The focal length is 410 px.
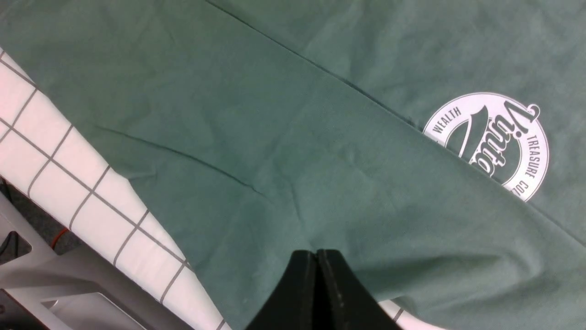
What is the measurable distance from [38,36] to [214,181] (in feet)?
0.689

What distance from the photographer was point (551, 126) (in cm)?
27.5

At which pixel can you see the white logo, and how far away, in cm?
[499,142], 27.9 cm

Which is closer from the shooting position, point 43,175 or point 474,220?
point 474,220

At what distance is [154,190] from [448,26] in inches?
9.84

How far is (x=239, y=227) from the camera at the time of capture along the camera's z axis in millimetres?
309

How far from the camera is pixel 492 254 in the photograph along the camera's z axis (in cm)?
27.3

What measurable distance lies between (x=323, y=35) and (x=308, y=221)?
0.455 ft

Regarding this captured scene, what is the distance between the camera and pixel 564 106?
0.902 feet

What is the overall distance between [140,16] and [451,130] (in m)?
0.262

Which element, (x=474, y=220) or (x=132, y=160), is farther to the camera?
(x=132, y=160)

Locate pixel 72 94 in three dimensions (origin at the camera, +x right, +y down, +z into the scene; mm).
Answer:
(-191, -66, 349)

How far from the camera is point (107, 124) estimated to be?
33.9cm

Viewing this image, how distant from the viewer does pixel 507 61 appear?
11.18 inches

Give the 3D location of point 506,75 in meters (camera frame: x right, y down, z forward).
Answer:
(0.139, -0.066, 0.283)

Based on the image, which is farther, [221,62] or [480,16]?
[221,62]

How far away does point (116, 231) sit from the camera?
0.330 metres

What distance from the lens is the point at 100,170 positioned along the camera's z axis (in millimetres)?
338
